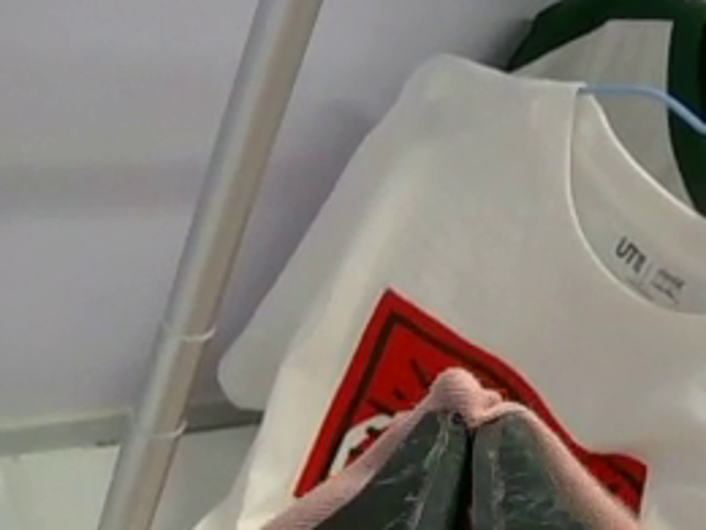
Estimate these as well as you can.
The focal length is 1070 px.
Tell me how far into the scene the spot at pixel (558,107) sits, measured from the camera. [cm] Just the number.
57.5
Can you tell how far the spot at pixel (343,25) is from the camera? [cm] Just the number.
68.2
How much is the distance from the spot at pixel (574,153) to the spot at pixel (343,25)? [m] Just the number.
0.187
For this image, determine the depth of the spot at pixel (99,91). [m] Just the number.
0.651
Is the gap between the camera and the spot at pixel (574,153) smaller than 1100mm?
Yes
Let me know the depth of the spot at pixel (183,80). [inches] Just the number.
26.3
